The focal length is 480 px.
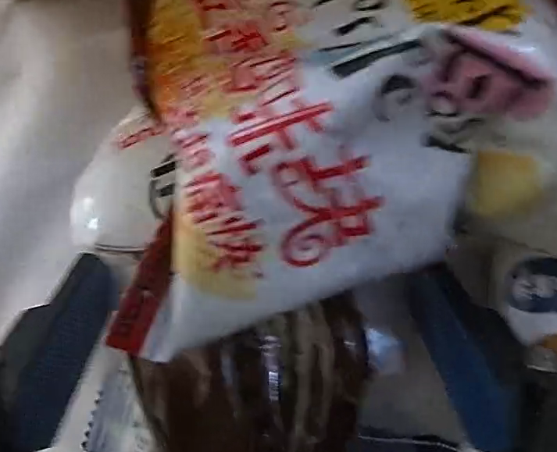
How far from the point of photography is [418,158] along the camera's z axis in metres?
0.065

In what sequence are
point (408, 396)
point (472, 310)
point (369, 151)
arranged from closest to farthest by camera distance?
point (369, 151) < point (472, 310) < point (408, 396)

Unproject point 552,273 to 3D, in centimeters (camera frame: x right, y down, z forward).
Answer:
(5.8, 1.2, 9.0)

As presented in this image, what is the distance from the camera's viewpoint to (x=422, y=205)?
68 millimetres

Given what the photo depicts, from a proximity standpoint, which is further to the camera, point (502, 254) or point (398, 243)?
point (502, 254)

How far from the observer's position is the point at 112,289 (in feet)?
0.326

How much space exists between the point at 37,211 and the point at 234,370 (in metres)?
0.068

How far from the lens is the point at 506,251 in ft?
0.308

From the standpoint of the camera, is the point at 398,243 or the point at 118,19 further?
the point at 118,19

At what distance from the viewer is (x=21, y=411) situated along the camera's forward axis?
0.218 ft

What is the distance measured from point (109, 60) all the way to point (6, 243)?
0.195 ft

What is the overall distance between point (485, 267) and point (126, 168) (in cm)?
8.2

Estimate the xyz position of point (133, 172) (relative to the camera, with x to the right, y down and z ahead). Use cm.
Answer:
(-3.0, -1.1, 9.8)

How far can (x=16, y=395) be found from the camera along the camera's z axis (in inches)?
2.60

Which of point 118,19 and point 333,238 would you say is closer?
point 333,238

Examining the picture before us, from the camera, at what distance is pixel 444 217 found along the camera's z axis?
0.069 meters

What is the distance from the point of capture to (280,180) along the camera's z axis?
64mm

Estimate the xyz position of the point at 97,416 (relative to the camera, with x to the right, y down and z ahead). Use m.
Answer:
(-0.046, 0.052, 0.114)

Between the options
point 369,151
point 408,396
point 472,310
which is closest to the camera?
point 369,151

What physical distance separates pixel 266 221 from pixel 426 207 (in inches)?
0.92

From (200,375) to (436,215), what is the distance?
2.35 inches

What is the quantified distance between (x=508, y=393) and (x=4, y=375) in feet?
0.266

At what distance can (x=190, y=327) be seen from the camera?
71 millimetres
